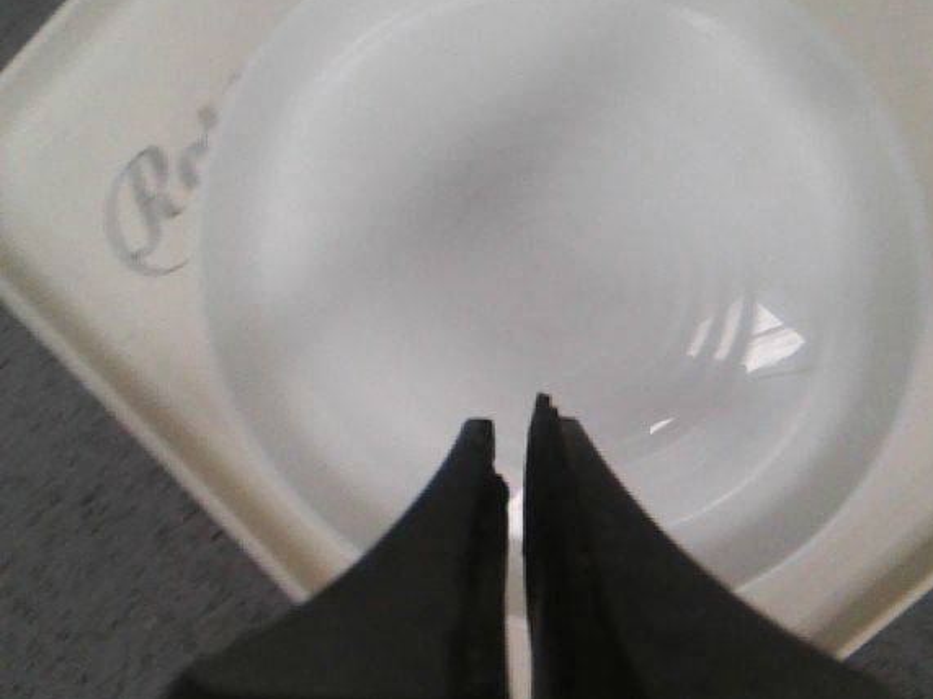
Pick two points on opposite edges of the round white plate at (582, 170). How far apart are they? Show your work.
Real size ≈ 18.6 cm
Edges: (201, 219), (924, 280)
Apparent size = √((924 − 201)² + (280 − 219)²) = 726 px
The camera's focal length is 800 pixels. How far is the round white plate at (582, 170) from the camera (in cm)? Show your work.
Distance = focal length × real size ÷ apparent size = 800 × 18.6 ÷ 726 = 20.5 cm
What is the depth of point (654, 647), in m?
0.063
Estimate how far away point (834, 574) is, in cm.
21.4
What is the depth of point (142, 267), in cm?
23.1
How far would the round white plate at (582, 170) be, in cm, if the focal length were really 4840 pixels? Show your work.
Distance = focal length × real size ÷ apparent size = 4840 × 18.6 ÷ 726 = 124.0 cm
